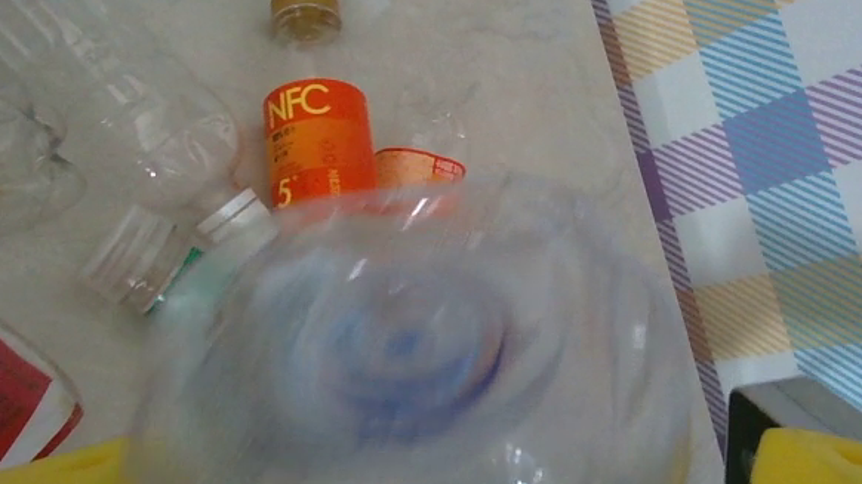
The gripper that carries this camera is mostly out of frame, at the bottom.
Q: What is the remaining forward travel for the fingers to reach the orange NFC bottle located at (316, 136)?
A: Approximately 8.9 in.
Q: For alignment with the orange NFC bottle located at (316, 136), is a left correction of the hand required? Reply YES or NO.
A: YES.
